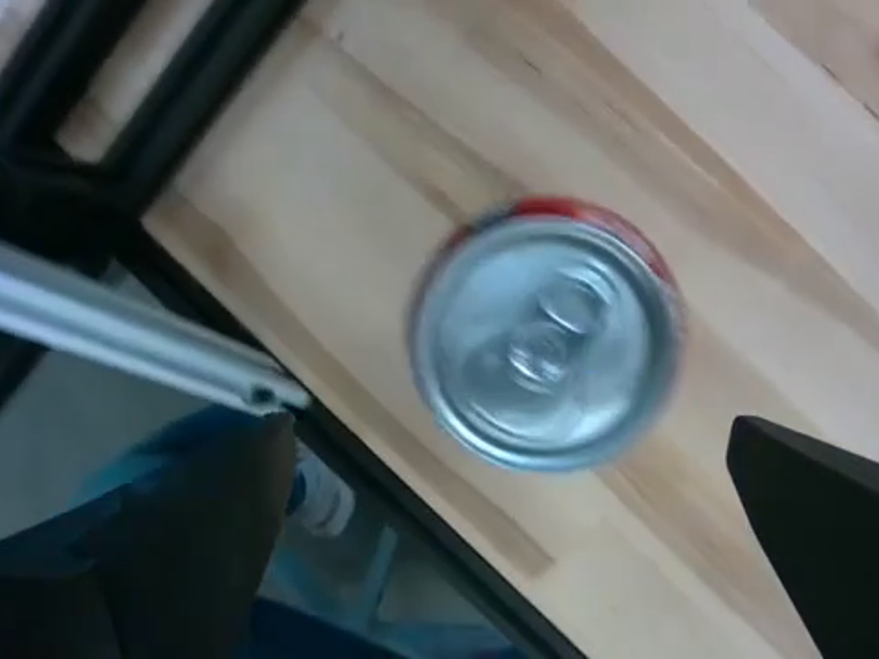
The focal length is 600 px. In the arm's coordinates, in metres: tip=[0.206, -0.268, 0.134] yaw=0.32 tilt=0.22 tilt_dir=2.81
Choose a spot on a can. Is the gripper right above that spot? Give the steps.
Can: at (546, 310)
Spot straight below the gripper: (523, 397)
Gap right in the image ≈ 0.004 m
Gap up in the image ≈ 0.020 m
Image right, in the arm's axes = (cos(yaw), sin(yaw)) = (cos(0.32), sin(0.32)) = (0.949, 0.315)
Image up, in the arm's axes = (-sin(yaw), cos(yaw)) = (-0.315, 0.949)
Move = gap right × image right + gap up × image up = 0.004 × (0.949, 0.315) + 0.020 × (-0.315, 0.949) = (-0.003, 0.020) m
Goal = tip + move = (0.206, -0.268) + (-0.003, 0.020) = (0.203, -0.248) m
Length of the move = √((-0.003)² + 0.020²) = 0.02022 m
Lined up (within 0.02 m)? 0.02022 ≥ 0.02, so no
